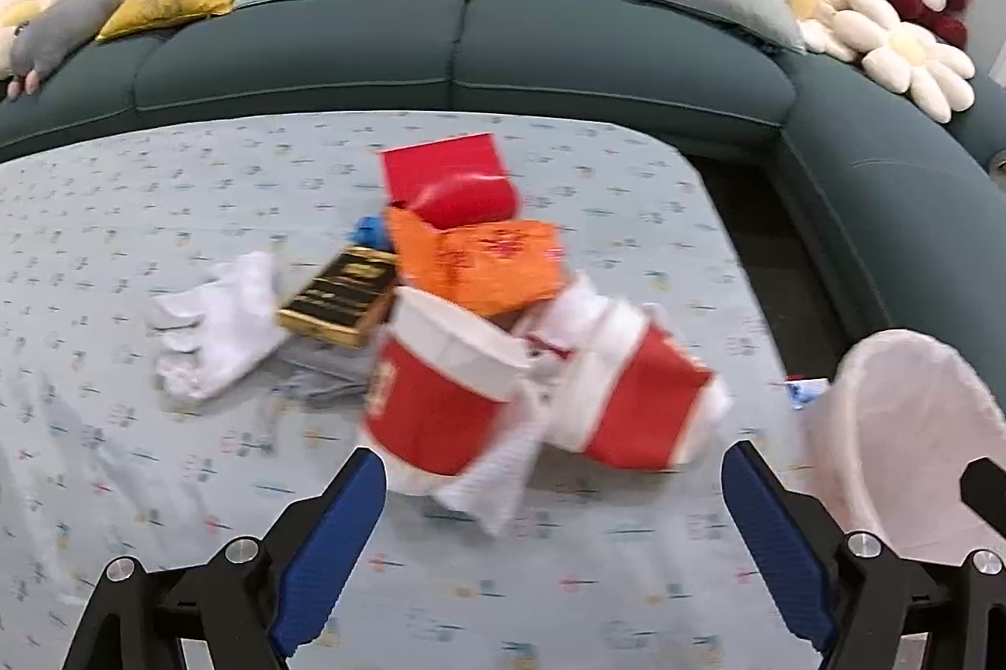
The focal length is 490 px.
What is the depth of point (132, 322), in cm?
25.7
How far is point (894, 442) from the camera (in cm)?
39.3
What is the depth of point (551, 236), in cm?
30.9
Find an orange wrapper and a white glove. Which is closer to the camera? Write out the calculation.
Orange wrapper: pixel (493, 270), depth ≈ 29.3 cm
White glove: pixel (218, 326), depth ≈ 25.3 cm
Comparison: 25.3 < 29.3
Closer: white glove
